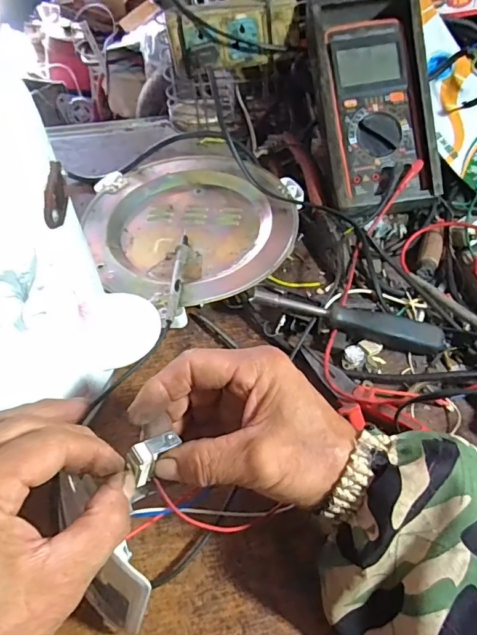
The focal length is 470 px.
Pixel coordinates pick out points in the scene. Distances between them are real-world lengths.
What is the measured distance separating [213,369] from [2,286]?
0.364ft

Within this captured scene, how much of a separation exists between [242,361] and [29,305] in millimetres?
118

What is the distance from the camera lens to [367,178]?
0.480 meters

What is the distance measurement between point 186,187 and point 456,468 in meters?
0.405

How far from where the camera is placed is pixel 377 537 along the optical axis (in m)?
0.222

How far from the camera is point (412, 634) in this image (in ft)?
0.740

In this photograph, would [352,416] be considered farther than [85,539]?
Yes

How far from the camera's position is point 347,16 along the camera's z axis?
1.642ft

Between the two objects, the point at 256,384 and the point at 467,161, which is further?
the point at 467,161

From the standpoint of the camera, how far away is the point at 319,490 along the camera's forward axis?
0.776ft

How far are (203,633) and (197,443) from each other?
0.408 feet

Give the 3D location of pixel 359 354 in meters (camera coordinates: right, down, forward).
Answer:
(0.103, 0.032, 0.387)

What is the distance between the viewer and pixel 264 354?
261mm

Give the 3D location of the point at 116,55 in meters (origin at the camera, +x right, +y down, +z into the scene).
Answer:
(-0.458, -0.993, 1.937)

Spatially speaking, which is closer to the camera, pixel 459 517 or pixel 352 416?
pixel 459 517

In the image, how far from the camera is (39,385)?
0.296 m

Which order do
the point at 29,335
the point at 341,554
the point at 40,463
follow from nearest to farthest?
the point at 40,463, the point at 341,554, the point at 29,335

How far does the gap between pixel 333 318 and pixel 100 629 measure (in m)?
0.272

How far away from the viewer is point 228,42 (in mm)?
512

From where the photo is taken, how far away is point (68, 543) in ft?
0.681

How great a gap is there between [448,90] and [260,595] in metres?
0.538

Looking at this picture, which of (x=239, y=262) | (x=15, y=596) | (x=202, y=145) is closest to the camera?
(x=15, y=596)

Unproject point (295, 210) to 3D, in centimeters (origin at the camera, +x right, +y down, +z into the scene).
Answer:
(5.8, -10.5, 47.3)
